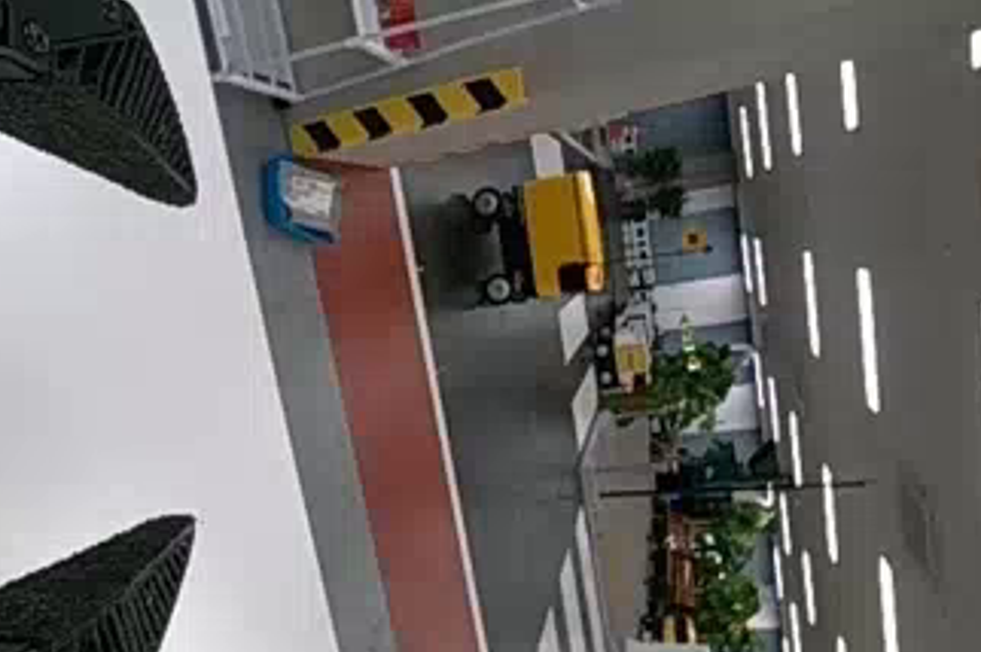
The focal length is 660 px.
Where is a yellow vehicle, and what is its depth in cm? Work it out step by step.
Position in the image: (546, 223)
Opposite edges: (532, 183), (546, 295)
Apparent span = sqrt((546 - 532)**2 + (295 - 183)**2) = 113 px
Physical span ~ 68.2 cm
Depth = focal length * physical span / apparent span = 660 * 68.2 / 113 = 398.3 cm
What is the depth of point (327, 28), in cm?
205.7
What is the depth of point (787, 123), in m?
8.110
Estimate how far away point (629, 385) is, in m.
8.833
